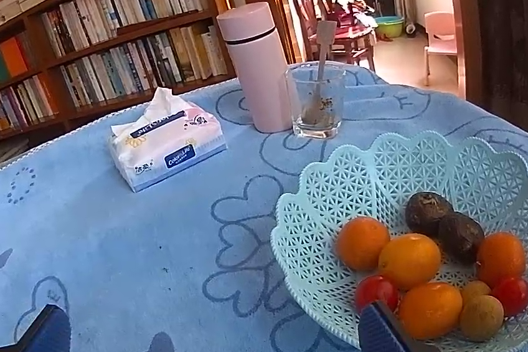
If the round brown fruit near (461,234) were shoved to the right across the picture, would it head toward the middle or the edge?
the edge
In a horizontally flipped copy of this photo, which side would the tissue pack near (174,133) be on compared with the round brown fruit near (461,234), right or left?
right
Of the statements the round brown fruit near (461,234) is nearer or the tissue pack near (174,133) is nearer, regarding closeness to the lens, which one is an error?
the tissue pack is nearer
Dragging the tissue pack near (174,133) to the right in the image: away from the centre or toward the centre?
toward the centre
